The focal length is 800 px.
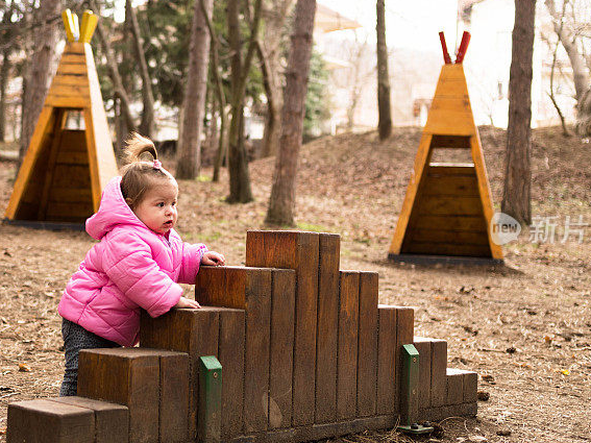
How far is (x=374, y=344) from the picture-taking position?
4111mm

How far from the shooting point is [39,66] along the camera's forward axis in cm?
1404

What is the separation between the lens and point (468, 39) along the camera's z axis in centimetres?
949

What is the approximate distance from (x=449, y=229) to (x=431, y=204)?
0.42 meters

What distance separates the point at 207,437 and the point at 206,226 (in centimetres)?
892

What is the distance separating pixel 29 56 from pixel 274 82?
31.8 feet

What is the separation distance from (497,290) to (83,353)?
6522 millimetres

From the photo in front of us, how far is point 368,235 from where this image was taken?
13.1 metres

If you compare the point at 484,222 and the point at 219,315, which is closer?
the point at 219,315

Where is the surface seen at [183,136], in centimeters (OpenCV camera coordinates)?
(-262, -201, 1899)

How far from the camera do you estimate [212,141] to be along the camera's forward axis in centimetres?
2975

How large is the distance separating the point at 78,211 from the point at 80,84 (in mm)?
1957

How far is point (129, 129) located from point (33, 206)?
11.9 meters

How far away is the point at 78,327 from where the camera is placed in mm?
3591

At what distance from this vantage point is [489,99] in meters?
27.1

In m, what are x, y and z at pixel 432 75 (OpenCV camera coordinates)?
(9.36, -10.00, 55.12)

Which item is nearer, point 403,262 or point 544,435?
point 544,435

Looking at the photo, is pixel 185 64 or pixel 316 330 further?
pixel 185 64

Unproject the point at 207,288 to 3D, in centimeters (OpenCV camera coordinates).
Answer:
(-40, 30, 365)

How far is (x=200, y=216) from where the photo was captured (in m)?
13.2

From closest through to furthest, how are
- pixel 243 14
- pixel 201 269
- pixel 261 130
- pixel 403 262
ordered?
pixel 201 269
pixel 403 262
pixel 243 14
pixel 261 130

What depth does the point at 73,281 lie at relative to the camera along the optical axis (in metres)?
3.57

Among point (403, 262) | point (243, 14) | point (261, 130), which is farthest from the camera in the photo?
point (261, 130)
